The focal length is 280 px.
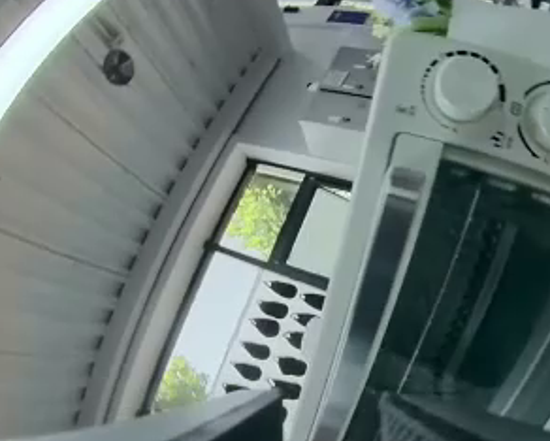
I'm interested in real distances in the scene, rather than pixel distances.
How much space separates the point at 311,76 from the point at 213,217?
1.709 m

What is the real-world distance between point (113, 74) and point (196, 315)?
1.941 meters

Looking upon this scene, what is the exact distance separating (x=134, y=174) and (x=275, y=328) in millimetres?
1634

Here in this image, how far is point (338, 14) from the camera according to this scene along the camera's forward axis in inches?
125.23

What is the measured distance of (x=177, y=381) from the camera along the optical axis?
7.479ft

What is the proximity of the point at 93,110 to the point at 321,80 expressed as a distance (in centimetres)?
158.7

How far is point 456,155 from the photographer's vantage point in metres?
0.163

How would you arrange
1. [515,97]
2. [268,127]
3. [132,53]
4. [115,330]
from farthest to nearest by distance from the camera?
1. [268,127]
2. [115,330]
3. [132,53]
4. [515,97]

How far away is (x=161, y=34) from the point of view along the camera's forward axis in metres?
1.965

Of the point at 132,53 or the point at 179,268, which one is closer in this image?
the point at 132,53

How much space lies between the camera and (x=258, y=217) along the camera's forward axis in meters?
2.698

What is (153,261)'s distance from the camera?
232.0cm

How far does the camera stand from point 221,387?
2146 mm

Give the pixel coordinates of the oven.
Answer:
(520, 266)

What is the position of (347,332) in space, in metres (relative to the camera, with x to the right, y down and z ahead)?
(0.052, 0.084, 0.196)

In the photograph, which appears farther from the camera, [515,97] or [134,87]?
[134,87]

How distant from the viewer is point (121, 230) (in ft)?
7.210

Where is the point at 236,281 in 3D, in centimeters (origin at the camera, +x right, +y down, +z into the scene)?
(-34.7, 53.0, 249.2)
